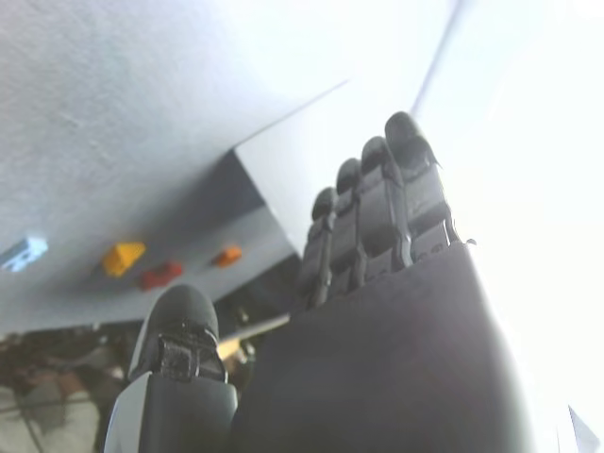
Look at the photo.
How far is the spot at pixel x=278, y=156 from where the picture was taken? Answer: 28.8 centimetres
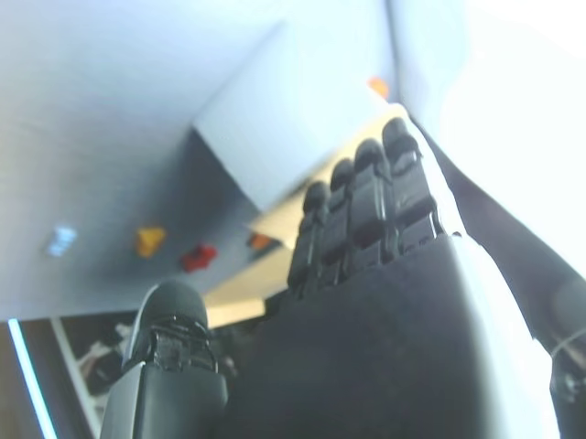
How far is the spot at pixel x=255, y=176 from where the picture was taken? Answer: 27.6 centimetres
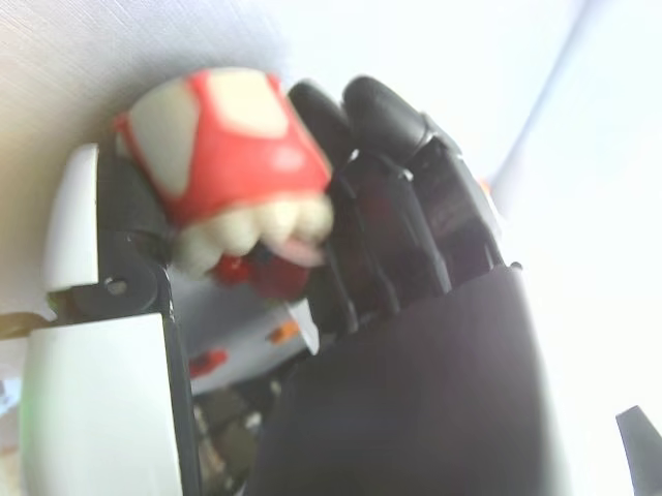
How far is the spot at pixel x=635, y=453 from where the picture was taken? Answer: 47.5 centimetres
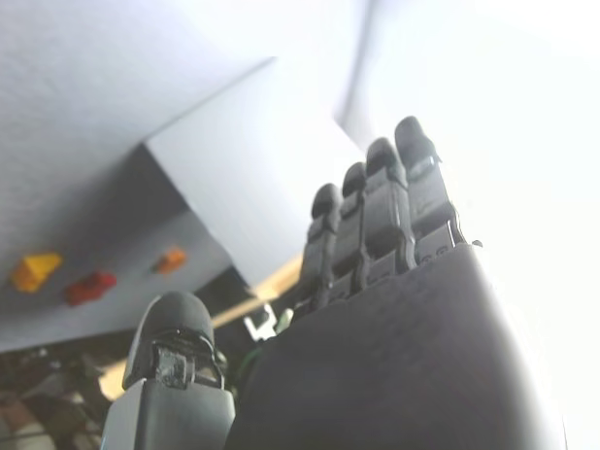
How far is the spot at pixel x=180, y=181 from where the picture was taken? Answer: 27.6 centimetres
